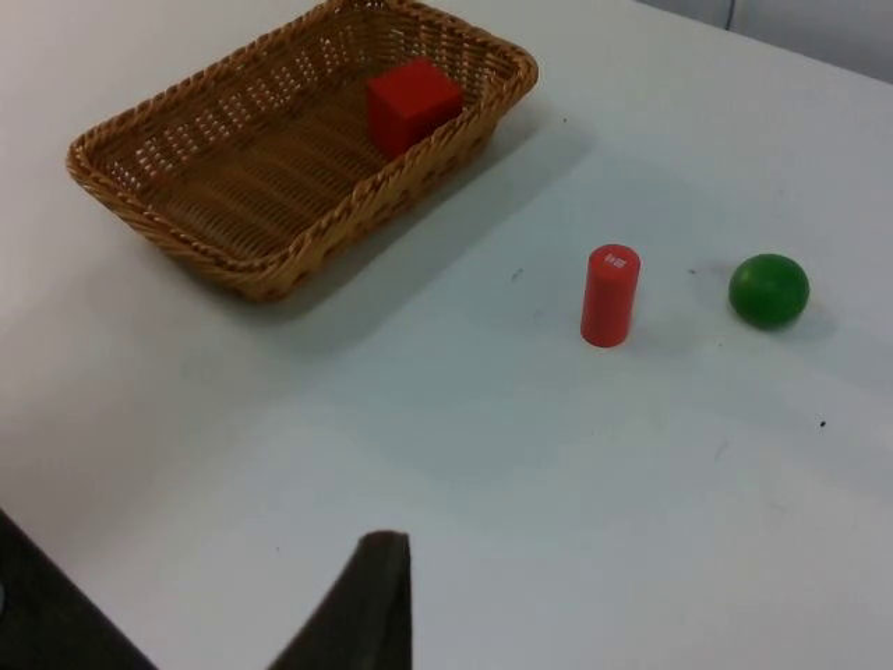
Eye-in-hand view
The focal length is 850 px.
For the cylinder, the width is 28 millimetres.
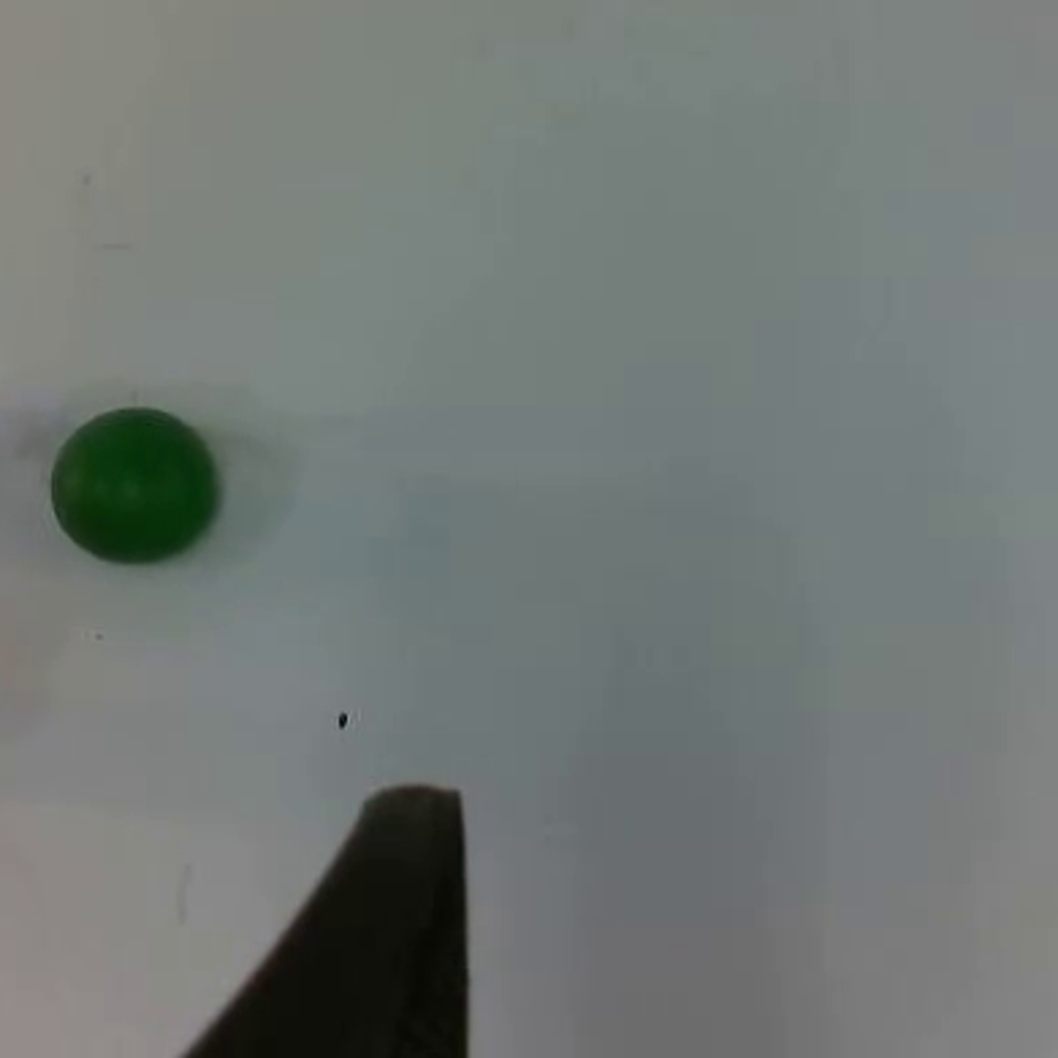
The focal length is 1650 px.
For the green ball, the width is 45 millimetres.
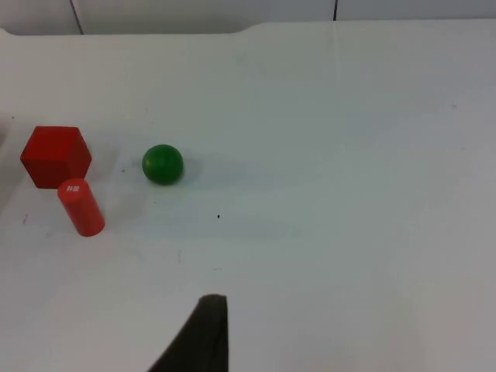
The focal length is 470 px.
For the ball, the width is 43 millimetres.
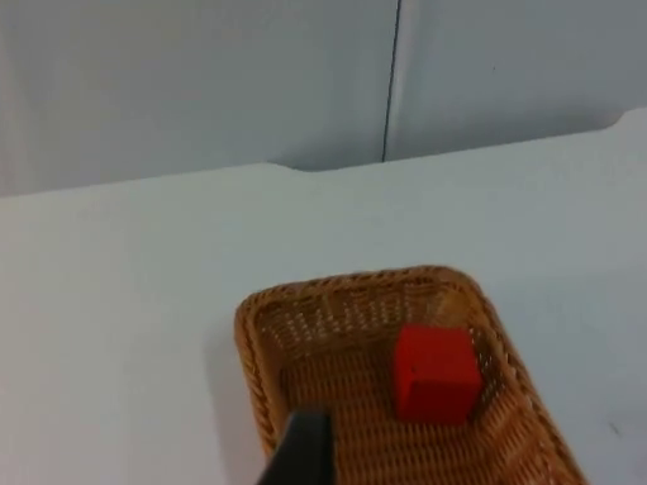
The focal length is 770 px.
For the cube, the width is 67 millimetres.
